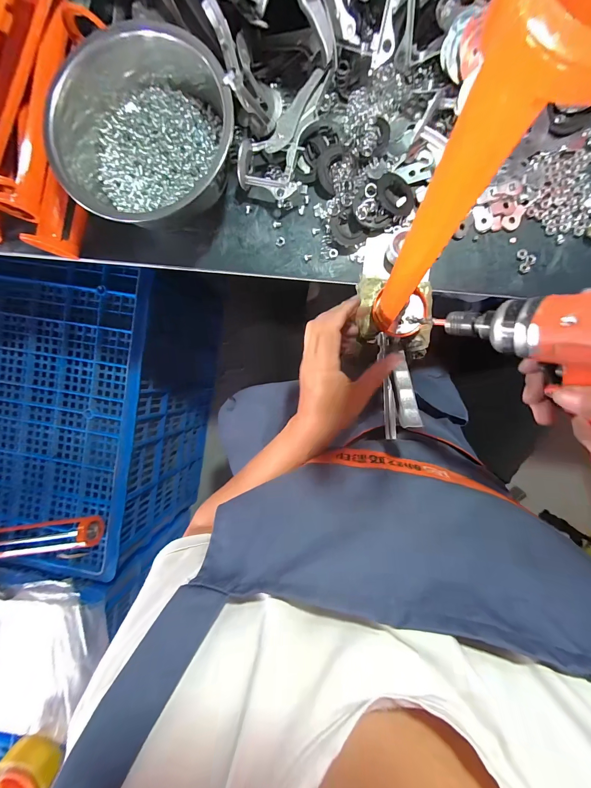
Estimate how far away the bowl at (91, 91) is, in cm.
31.7
